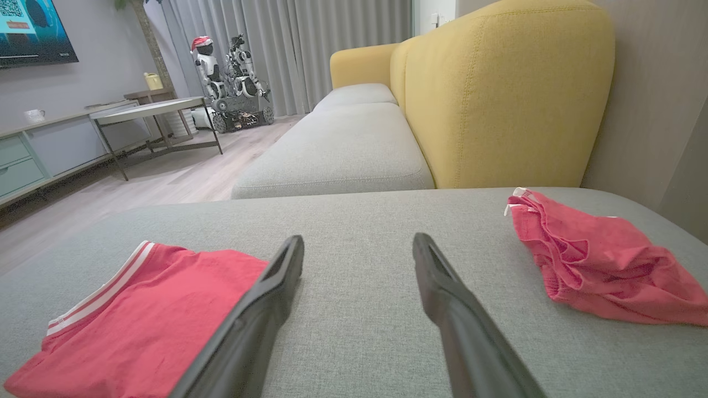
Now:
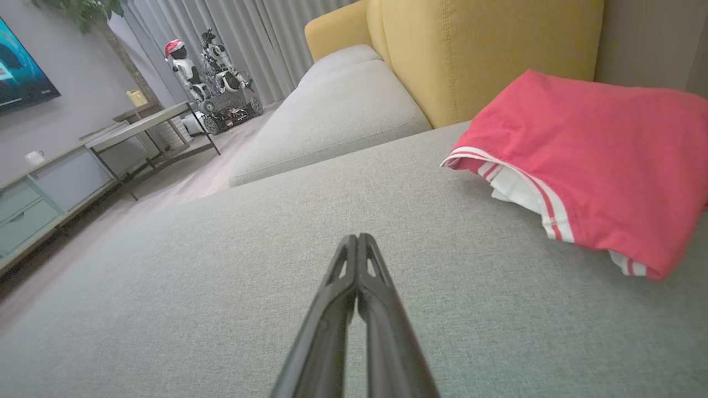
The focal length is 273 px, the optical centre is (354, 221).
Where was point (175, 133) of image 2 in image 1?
[181, 122]
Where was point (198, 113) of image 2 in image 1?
[209, 108]
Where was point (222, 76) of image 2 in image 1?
[242, 80]
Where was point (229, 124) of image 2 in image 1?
[237, 126]
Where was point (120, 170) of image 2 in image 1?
[117, 147]
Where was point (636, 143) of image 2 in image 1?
[610, 260]
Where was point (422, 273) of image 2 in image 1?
[412, 333]
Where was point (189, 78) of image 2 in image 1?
[209, 74]
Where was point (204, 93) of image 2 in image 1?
[220, 92]
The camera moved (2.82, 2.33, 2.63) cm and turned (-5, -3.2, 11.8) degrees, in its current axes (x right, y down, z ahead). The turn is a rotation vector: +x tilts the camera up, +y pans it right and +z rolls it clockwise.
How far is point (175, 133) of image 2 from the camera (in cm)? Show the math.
Match in image 1: (181, 122)
Lens distortion: small
With the camera's turn undone = (181, 122) rotated by (5, 3.2, -11.8) degrees = (178, 135)
Shift in x = 178 − 175 = 3 px, too small to triangulate
Depth by eye ≈ 299.3 cm
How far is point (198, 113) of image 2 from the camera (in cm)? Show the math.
Match in image 1: (209, 108)
Lens distortion: small
With the camera's turn undone = (209, 108) rotated by (5, 3.2, -11.8) degrees = (201, 114)
Shift in x = 201 − 198 = 3 px, too small to triangulate
Depth by eye ≈ 325.9 cm
